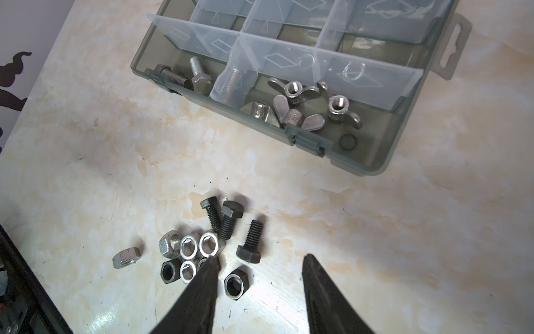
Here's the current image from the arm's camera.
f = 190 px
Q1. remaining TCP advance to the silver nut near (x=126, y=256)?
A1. Approximately 0.087 metres

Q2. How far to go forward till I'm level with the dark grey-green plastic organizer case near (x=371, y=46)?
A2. Approximately 0.149 metres

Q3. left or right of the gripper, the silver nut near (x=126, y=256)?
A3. Left

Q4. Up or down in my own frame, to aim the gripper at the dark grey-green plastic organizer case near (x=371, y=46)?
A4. Up

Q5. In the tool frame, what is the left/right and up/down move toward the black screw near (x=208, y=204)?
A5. Left by 0.052 metres / down by 0.041 metres

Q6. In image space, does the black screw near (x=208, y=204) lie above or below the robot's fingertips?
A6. Above

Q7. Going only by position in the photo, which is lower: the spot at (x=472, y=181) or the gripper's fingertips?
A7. The gripper's fingertips

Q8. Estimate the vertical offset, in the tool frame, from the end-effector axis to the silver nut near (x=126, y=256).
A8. Down by 0.106 metres

